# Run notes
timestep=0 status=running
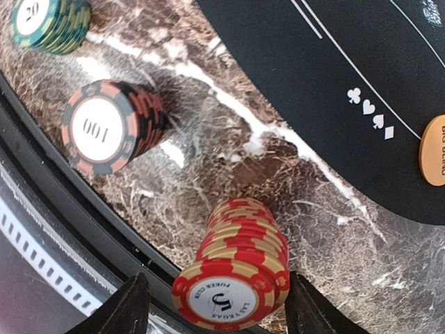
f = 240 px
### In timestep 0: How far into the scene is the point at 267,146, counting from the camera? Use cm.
12.4 cm

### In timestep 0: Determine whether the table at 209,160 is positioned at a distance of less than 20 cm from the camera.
yes

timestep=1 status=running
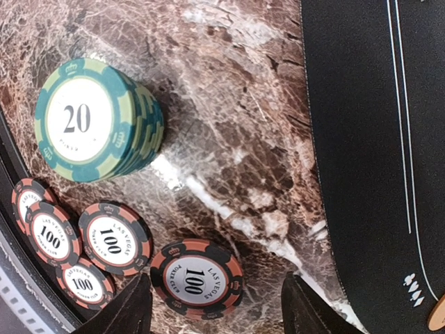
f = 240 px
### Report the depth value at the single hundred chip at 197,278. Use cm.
9.1 cm

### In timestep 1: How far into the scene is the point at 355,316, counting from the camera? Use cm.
10.8 cm

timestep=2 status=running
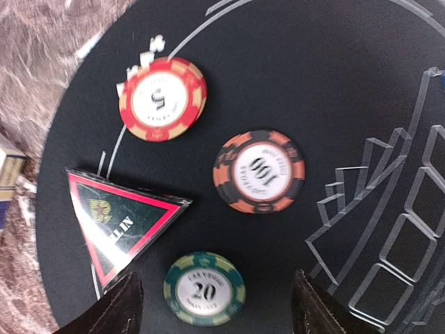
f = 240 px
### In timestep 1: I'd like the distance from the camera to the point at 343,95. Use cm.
8.5 cm

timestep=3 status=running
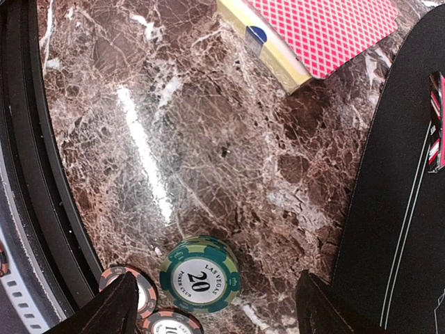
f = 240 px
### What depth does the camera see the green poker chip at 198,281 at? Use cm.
10.3 cm

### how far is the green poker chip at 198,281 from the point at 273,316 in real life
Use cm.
6.2 cm

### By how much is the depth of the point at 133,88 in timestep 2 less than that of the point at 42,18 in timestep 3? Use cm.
2.3 cm

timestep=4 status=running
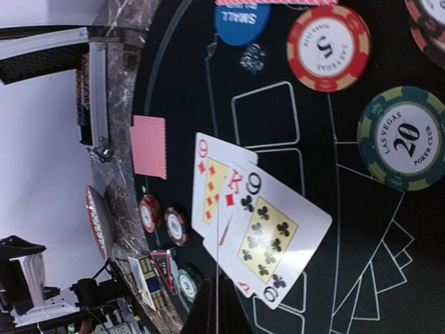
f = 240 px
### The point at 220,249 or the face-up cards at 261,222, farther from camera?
the point at 220,249

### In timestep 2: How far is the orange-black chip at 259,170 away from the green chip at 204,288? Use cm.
6.2 cm

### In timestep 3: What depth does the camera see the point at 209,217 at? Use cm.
12.5 cm

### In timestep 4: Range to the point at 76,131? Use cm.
65.5 cm

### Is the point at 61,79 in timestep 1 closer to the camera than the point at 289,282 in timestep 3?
yes

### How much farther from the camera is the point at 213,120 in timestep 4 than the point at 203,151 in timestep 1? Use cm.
7.3 cm

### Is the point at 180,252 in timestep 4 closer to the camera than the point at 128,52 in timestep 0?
no

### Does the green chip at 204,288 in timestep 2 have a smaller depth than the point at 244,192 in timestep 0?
yes

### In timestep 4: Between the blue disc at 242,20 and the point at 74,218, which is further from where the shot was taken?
the point at 74,218

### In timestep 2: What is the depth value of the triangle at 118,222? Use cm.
10.6 cm

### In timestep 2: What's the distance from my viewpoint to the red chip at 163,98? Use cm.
10.6 cm

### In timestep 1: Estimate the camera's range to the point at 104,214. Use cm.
9.9 cm

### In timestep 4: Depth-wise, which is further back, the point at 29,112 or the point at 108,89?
the point at 29,112

